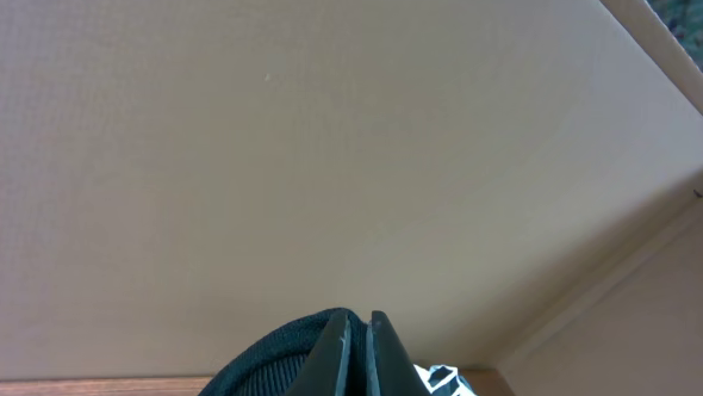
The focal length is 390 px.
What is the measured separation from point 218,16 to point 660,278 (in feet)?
3.034

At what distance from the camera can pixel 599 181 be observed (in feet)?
2.120

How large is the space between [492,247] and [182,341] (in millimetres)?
520

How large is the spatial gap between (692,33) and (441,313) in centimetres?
228.6

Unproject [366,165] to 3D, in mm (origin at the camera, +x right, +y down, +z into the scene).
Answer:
(19, -41, 478)

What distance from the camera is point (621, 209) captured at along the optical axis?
0.723 metres

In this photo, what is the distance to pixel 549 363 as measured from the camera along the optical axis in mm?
924

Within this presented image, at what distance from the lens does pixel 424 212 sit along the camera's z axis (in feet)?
1.848

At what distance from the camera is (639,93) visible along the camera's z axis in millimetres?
541

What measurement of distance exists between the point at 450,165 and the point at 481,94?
10.1 cm

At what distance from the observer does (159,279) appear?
19.42 inches

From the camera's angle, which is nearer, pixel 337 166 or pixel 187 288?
pixel 337 166

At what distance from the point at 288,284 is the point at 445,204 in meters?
0.257

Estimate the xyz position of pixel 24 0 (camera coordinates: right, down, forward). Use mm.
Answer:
(-251, -151, 300)

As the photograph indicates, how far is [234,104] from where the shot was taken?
388 mm

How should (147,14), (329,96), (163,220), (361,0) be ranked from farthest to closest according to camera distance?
1. (163,220)
2. (329,96)
3. (361,0)
4. (147,14)

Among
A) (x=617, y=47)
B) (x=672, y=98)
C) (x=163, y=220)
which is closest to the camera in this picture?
(x=163, y=220)

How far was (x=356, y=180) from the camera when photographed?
489 mm

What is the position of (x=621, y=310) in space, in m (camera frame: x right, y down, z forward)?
(0.585, 0.244, 0.816)

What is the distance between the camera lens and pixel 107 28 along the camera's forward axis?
1.060ft

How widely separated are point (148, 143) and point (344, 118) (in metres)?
0.202

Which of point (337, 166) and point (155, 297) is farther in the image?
point (155, 297)
